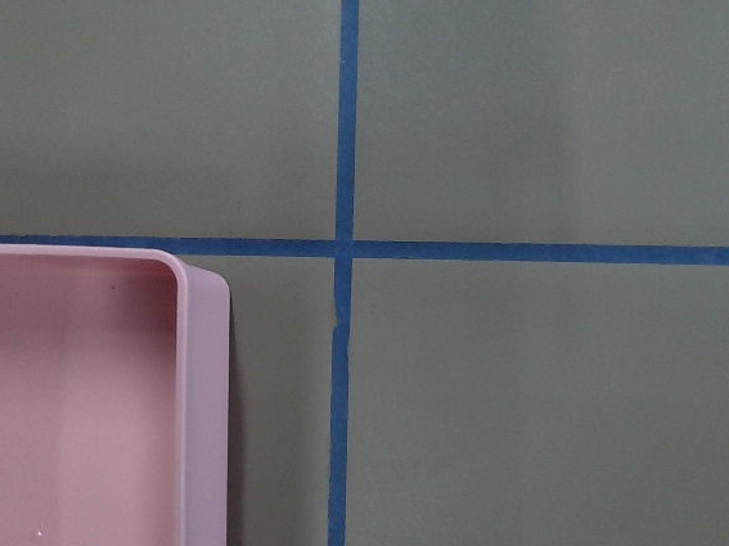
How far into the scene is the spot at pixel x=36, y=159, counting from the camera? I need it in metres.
0.349 m
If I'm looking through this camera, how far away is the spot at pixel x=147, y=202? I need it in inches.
13.7 in
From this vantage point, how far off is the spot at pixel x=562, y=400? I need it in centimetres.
34.0 cm
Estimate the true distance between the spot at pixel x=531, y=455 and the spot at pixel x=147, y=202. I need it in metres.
0.267 m
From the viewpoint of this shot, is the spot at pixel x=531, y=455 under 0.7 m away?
yes
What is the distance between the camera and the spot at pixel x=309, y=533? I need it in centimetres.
34.4 cm
